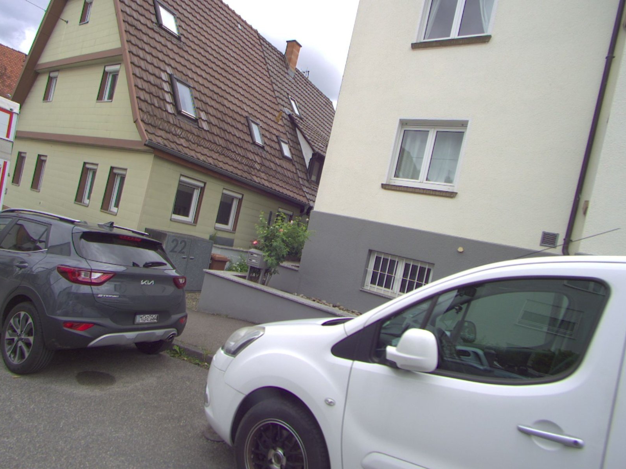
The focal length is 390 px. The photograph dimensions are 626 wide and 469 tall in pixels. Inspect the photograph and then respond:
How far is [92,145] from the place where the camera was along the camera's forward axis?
10.5m

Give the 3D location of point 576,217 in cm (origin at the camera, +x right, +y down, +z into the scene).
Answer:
(412, -25, 623)

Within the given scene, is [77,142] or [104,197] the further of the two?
[77,142]

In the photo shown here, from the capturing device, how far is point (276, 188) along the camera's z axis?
1282 centimetres

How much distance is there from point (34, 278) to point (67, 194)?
9109 mm

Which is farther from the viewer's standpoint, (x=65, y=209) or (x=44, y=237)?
(x=65, y=209)

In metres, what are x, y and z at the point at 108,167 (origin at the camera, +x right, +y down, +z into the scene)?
(-5.48, -1.72, 10.16)

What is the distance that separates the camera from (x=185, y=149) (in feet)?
32.0

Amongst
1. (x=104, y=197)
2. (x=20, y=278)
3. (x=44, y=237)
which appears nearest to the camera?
(x=20, y=278)

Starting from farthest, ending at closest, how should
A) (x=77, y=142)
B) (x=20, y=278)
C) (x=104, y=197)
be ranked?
(x=77, y=142) > (x=104, y=197) > (x=20, y=278)

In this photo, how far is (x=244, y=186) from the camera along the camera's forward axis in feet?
37.5

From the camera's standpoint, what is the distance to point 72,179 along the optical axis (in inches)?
441

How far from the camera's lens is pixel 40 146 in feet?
41.9

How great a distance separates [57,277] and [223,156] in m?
8.06

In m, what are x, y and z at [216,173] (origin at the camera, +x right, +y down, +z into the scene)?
(-2.61, -1.58, 10.39)

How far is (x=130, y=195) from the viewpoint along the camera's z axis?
370 inches

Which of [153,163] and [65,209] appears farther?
[65,209]

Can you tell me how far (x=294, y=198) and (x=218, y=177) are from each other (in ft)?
11.6

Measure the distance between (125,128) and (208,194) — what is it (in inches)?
102

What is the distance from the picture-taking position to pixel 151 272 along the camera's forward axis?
4.08 m

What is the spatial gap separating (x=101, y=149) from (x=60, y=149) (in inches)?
100

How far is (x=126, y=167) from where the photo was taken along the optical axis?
31.7ft

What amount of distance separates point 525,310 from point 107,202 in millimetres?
10552
